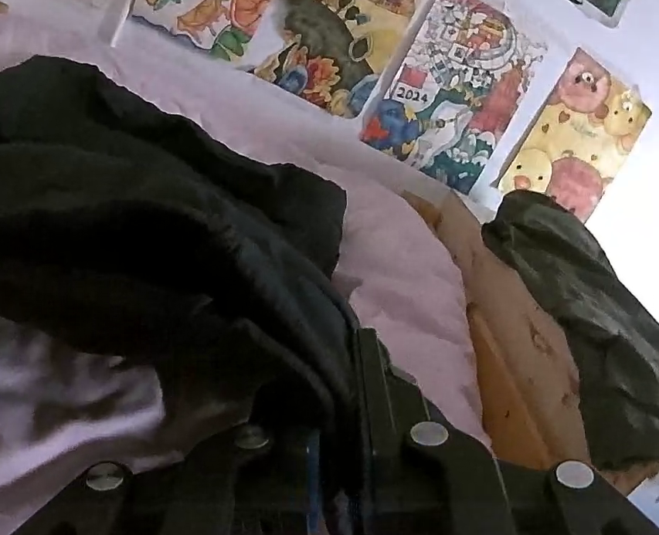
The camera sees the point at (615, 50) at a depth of 32.2 inches.
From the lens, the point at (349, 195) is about 28.8 inches away.
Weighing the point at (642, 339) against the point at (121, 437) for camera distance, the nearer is the point at (121, 437).
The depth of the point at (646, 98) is 33.9 inches.
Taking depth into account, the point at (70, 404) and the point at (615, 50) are 43.7 inches apart.
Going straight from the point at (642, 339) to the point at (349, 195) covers 18.9 inches.
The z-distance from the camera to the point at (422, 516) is 2.5 inches.
